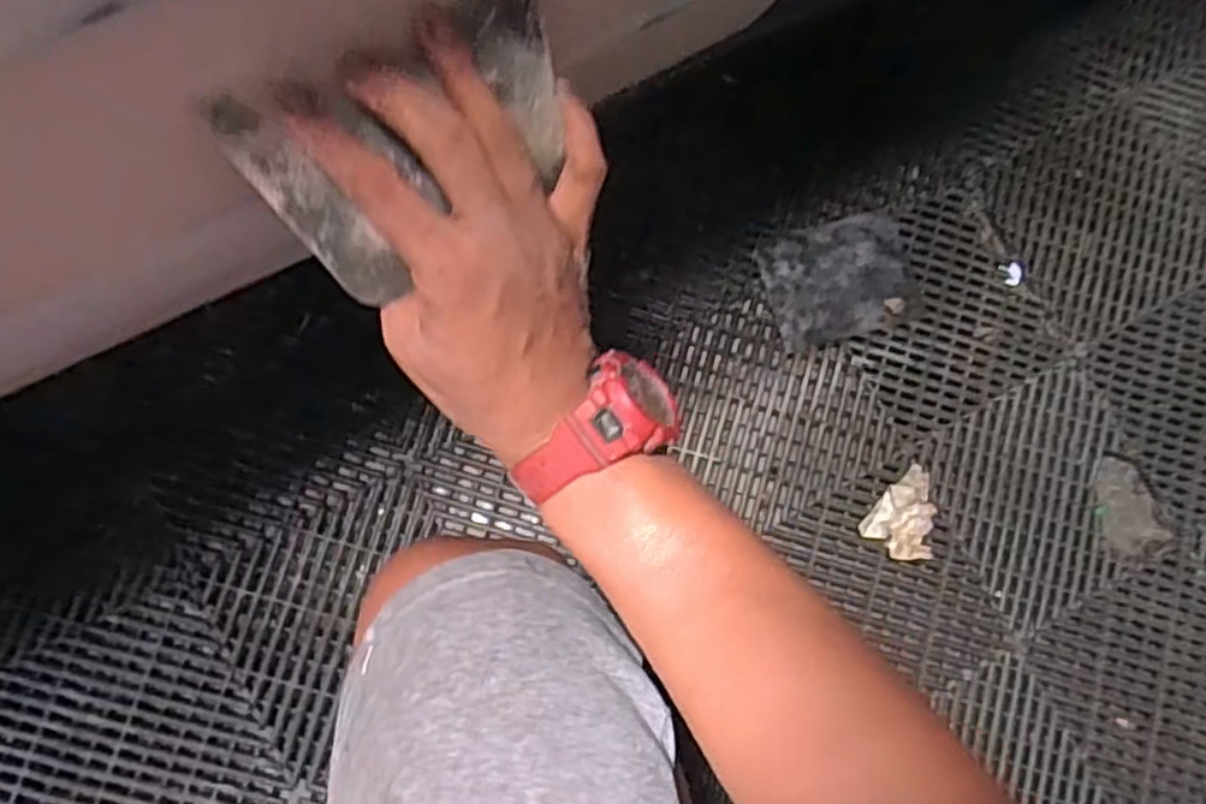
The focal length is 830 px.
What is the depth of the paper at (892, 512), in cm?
74.8
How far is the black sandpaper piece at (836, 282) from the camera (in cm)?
78.7
